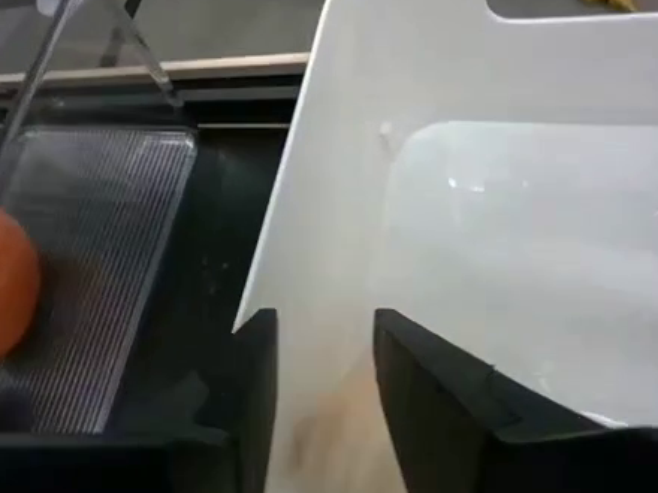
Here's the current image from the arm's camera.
sensor-to-white basket at column 533, row 256 distance ... 172mm
depth reading for the surface at column 228, row 245 ... 216mm
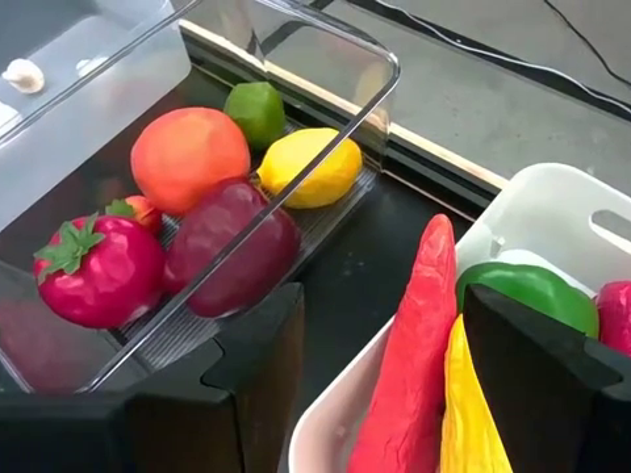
sensor-to-long red pepper at column 413, row 348 distance ... 169mm
depth reading for the surface at column 483, row 229 ... 203mm
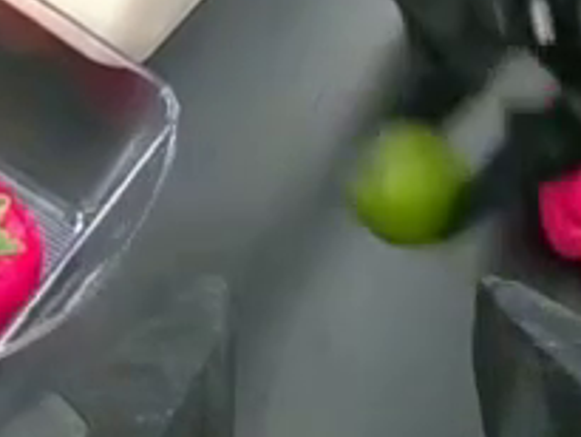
sensor-to-surface at column 148, row 393 distance ... 76mm
depth reading for the surface at column 299, row 387 ... 453mm
